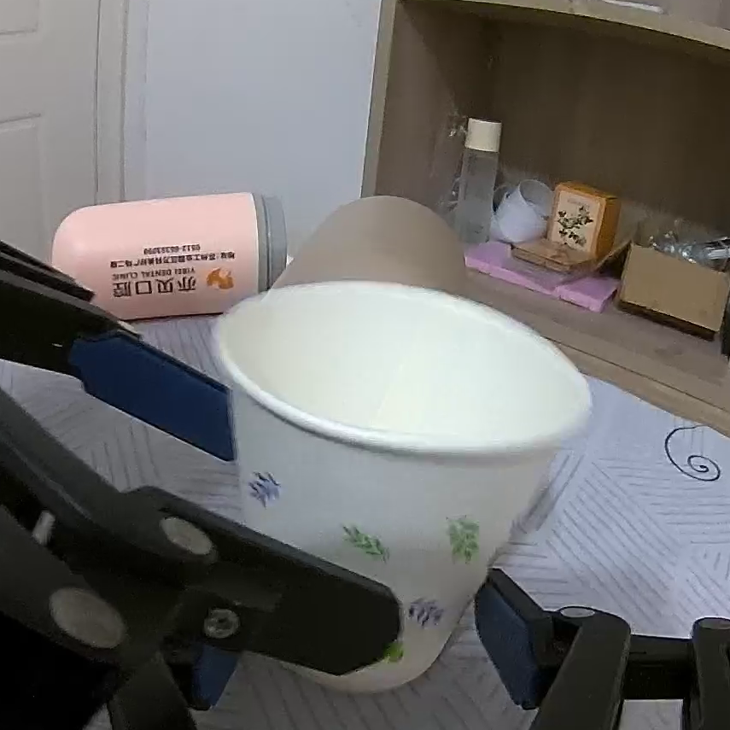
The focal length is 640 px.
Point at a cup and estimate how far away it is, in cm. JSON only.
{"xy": [391, 403], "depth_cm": 13.4}
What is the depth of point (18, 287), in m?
0.12
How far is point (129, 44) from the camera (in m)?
1.10
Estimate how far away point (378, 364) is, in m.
0.13
